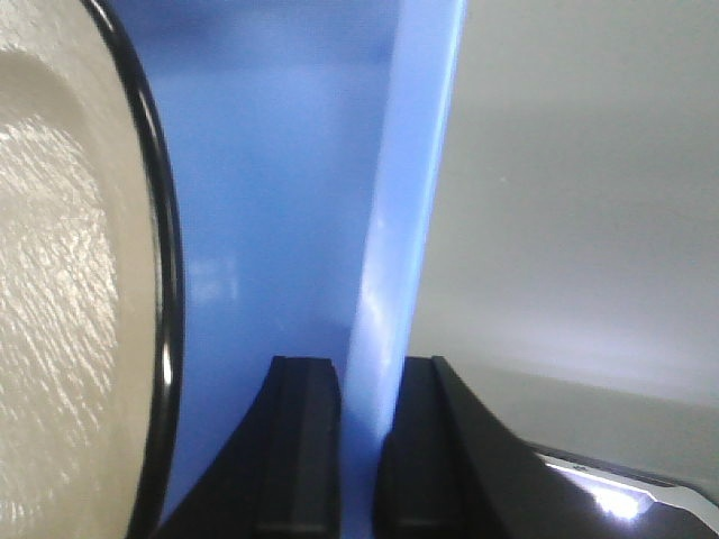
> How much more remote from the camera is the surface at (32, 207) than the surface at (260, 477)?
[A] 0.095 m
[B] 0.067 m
[B] 0.067 m
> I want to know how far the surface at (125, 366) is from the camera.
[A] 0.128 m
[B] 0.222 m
[A] 0.128 m
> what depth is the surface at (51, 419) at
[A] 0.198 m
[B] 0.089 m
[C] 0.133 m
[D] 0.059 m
[C] 0.133 m
